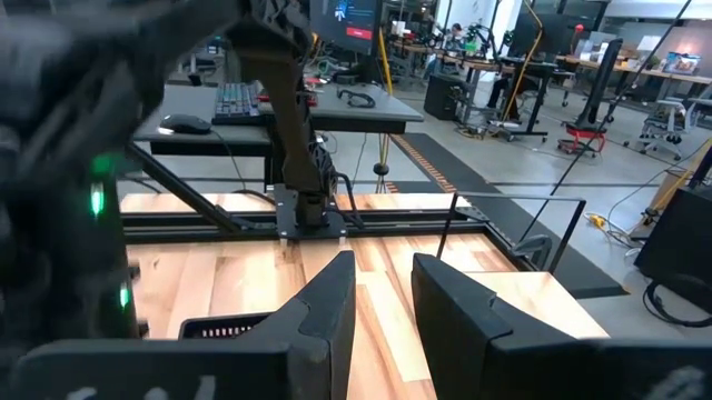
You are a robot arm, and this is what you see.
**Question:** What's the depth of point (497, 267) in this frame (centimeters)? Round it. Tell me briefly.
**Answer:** Roughly 65 centimeters.

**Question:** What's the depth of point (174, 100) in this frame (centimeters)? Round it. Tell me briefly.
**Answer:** Roughly 113 centimeters.

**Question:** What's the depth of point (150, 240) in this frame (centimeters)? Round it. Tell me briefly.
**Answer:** Roughly 59 centimeters.

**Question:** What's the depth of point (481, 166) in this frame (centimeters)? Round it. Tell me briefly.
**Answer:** Roughly 362 centimeters.

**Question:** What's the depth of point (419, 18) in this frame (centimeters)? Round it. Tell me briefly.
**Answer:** Roughly 507 centimeters.

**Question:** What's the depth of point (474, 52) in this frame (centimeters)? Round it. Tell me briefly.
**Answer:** Roughly 471 centimeters.

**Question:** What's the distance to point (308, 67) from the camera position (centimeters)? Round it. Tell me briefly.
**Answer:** Roughly 137 centimeters from the viewpoint.

